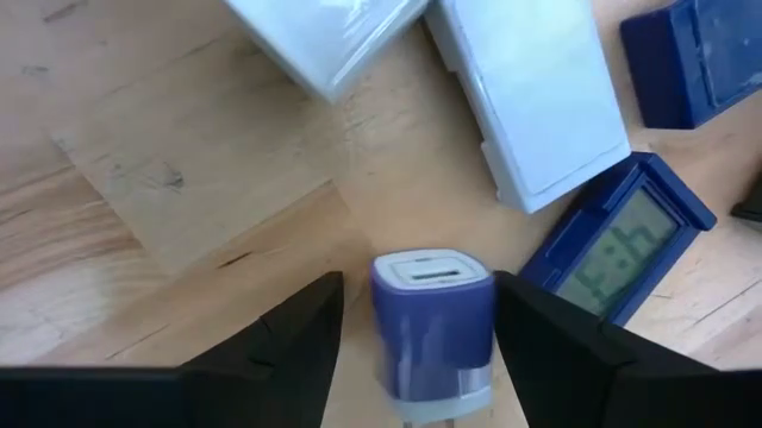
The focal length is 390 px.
To center the gripper on the blue clock at (617, 250), go left or right?
Right

How far would my fingertips travel in a straight line to get to the blue block at (703, 58), in inches?
3.7 inches

You're trying to reach the white flat box at (528, 89). Move left or right?
Right

Given the gripper's current pointing direction, how far ahead of the fingertips is the blue clock at (617, 250), in inches?
0.2 inches

How far is it from the fingertips to the purple-and-white charger at (432, 321), in inches?
0.9 inches

How should the TCP move vertically in its camera image, up or down, to point straight at the white flat box at (528, 89)?
Up

